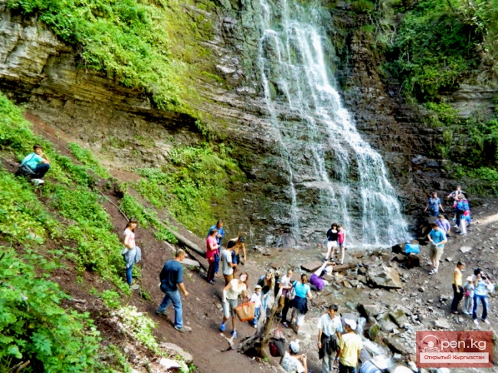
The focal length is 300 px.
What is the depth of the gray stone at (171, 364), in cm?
460.5
